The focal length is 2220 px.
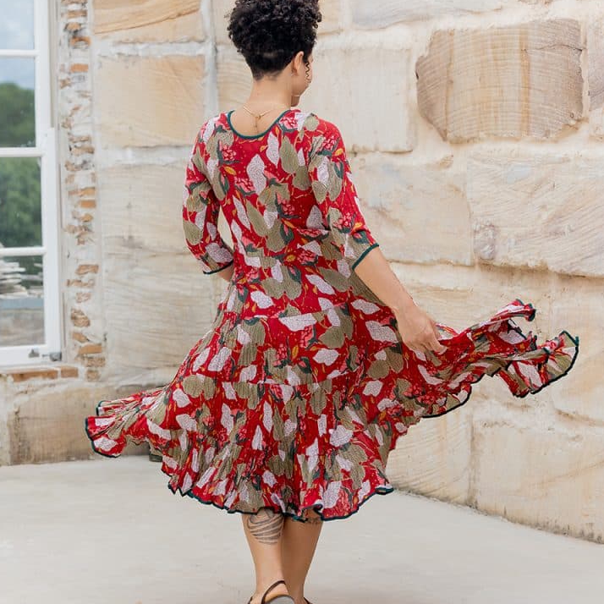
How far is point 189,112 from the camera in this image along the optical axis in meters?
9.67

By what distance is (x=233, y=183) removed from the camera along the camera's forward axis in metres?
5.47

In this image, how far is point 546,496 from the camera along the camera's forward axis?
293 inches

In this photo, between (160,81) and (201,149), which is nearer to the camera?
(201,149)

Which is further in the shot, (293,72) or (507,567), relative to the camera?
(507,567)

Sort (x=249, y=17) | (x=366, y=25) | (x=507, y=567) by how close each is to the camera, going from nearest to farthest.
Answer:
(x=249, y=17), (x=507, y=567), (x=366, y=25)

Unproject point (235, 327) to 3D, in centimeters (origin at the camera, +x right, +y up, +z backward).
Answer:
(-17, -6, -555)

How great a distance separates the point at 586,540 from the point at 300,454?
6.51 feet

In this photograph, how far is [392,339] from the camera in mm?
5580

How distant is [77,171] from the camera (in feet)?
30.8

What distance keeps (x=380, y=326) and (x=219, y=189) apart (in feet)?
1.73

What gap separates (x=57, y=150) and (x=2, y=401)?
110cm

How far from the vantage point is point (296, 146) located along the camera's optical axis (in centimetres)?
529

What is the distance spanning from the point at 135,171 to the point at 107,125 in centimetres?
24

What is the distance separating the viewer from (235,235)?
5.60 metres

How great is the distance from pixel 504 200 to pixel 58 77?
2.61 metres

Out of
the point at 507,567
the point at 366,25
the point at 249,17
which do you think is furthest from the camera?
the point at 366,25

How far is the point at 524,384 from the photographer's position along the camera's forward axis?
5.51 metres

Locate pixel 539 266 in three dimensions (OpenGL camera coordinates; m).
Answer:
(0.78, 0.12, -7.30)

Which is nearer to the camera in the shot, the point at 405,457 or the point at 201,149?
the point at 201,149

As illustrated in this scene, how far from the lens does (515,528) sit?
24.8 ft

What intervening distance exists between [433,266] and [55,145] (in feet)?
7.00

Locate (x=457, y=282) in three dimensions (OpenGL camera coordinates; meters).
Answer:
(0.55, 0.07, -7.93)
